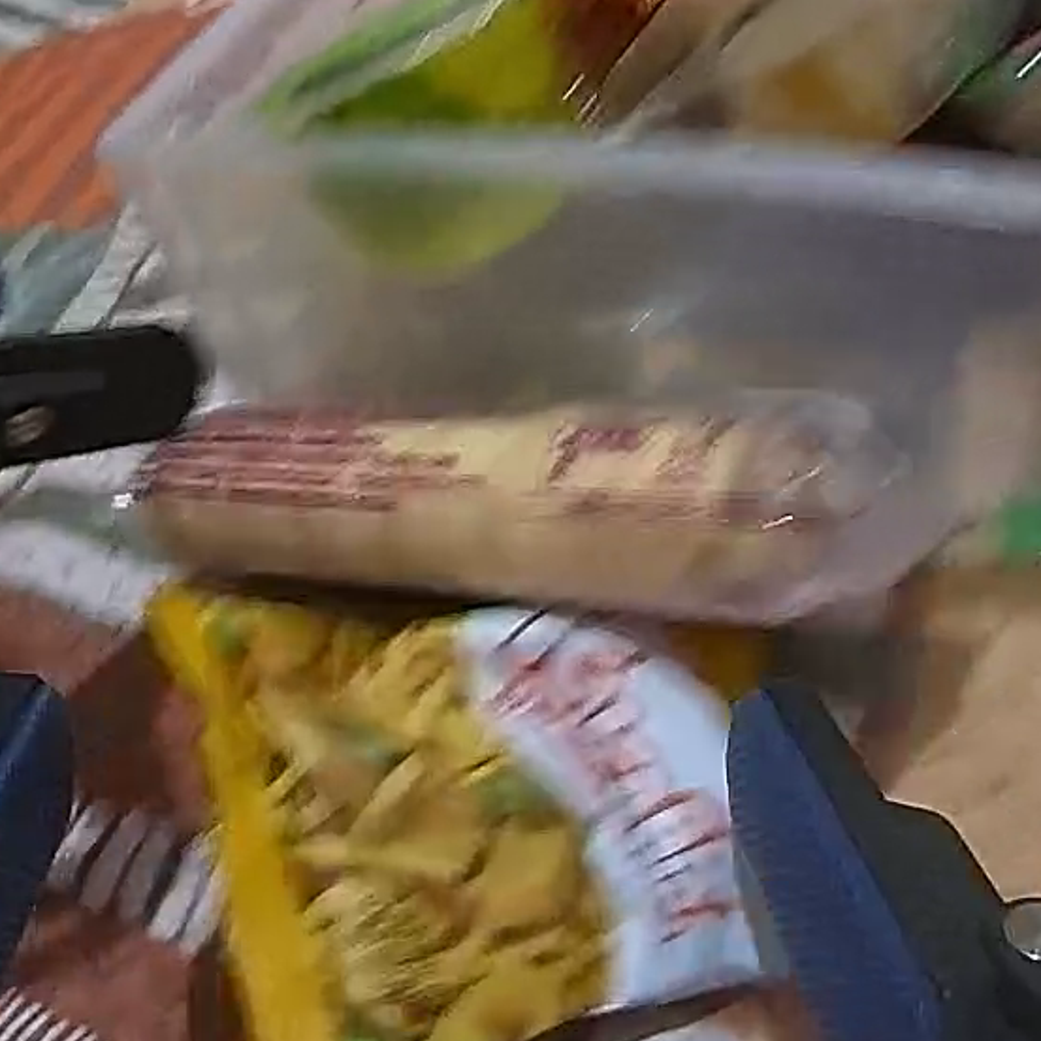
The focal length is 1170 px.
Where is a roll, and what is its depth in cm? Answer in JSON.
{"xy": [524, 492], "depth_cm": 12.9}
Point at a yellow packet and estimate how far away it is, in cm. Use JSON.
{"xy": [428, 859], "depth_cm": 11.6}
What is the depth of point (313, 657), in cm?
14.2
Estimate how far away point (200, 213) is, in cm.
16.6
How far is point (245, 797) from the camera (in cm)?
12.8
